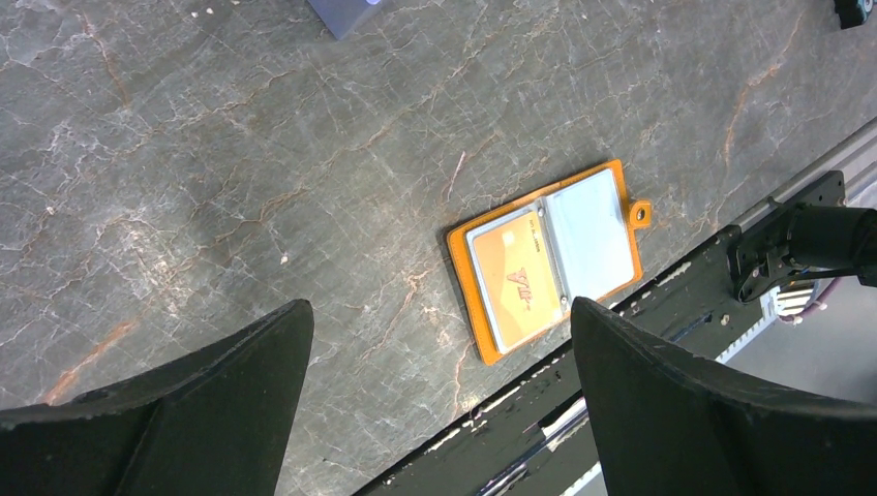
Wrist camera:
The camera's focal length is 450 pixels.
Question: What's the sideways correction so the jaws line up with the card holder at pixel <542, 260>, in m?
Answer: right by 0.073

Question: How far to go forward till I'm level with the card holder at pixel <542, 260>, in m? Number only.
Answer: 0.118

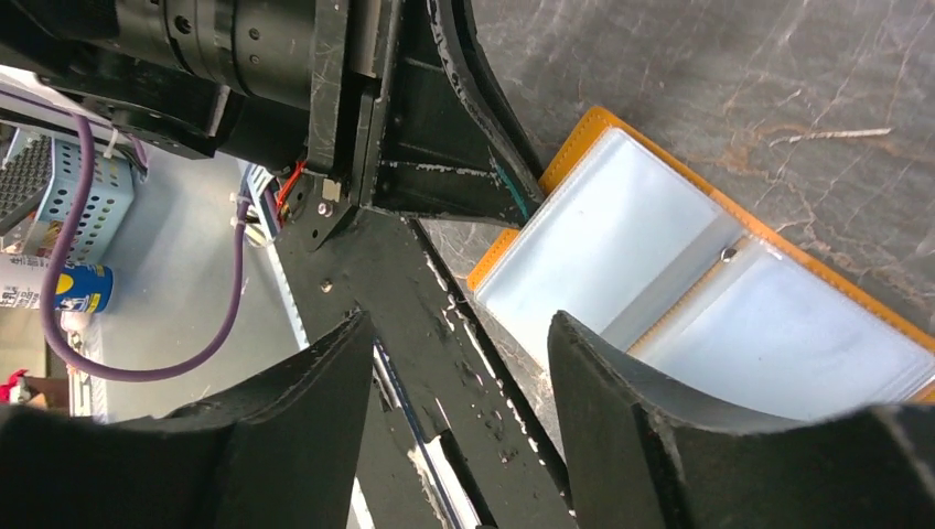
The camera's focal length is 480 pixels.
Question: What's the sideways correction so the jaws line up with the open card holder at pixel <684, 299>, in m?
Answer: right by 0.089

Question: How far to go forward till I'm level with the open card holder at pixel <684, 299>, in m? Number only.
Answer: 0.028

